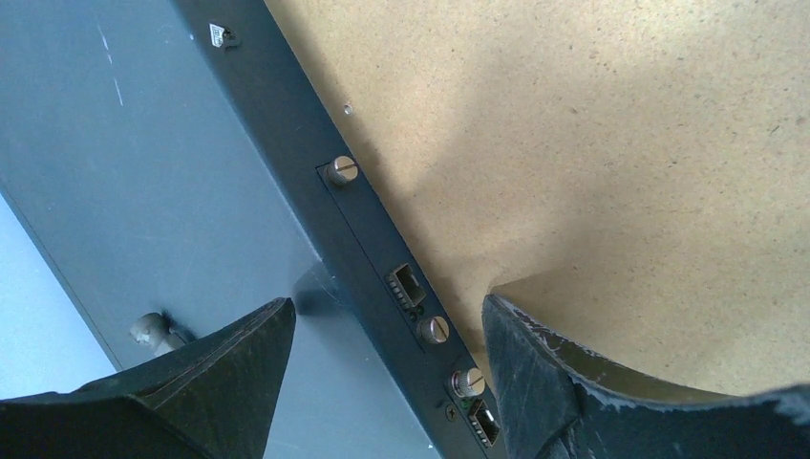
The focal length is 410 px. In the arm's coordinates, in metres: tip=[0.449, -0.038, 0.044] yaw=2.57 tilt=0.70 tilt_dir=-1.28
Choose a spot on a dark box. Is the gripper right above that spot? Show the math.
Dark box: at (382, 258)
Going straight down, the gripper lands at: (389, 302)
Gap right in the image ≈ -0.009 m
Gap up in the image ≈ 0.012 m
Image right, in the arm's axes = (cos(yaw), sin(yaw)) = (cos(2.57), sin(2.57)) = (-0.841, 0.541)
Image up, in the arm's axes = (-sin(yaw), cos(yaw)) = (-0.541, -0.841)
Move = gap right × image right + gap up × image up = -0.009 × (-0.841, 0.541) + 0.012 × (-0.541, -0.841) = (0.001, -0.015) m
Target = tip + move = (0.449, -0.038) + (0.001, -0.015) = (0.450, -0.053) m
Distance to move = √(0.001² + (-0.015)²) = 0.015 m
Lined up (within 0.02 m)? 0.015 < 0.02, so yes
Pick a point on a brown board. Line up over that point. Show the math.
Brown board: at (592, 143)
Going straight down, the gripper lands at: (389, 302)
Gap right in the image ≈ 0.054 m
Gap up in the image ≈ 0.058 m
Image right, in the arm's axes = (cos(yaw), sin(yaw)) = (cos(2.57), sin(2.57)) = (-0.841, 0.541)
Image up, in the arm's axes = (-sin(yaw), cos(yaw)) = (-0.541, -0.841)
Move = gap right × image right + gap up × image up = 0.054 × (-0.841, 0.541) + 0.058 × (-0.541, -0.841) = (-0.077, -0.020) m
Target = tip + move = (0.449, -0.038) + (-0.077, -0.020) = (0.372, -0.058) m
Distance to move = √((-0.077)² + (-0.020)²) = 0.080 m
Lined up before moving (within 0.02 m)? 0.080 ≥ 0.02, so no
